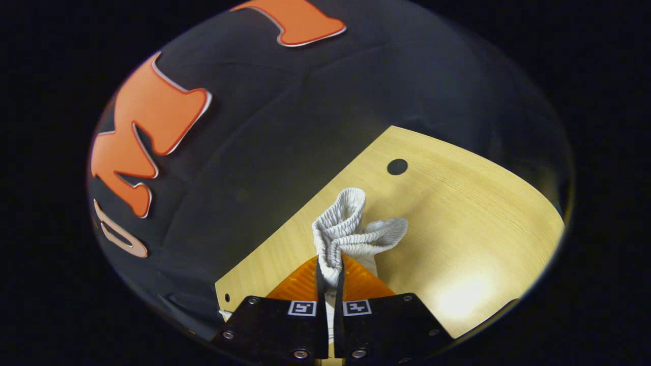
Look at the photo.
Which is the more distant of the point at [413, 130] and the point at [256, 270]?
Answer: point at [413, 130]
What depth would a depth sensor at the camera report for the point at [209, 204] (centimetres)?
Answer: 35.4
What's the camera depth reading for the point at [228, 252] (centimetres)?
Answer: 48.3
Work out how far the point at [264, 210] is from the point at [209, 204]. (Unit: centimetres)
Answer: 17.0
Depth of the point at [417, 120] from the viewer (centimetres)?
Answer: 48.5
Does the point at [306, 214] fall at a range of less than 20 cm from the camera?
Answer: no
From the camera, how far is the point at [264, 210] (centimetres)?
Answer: 46.2
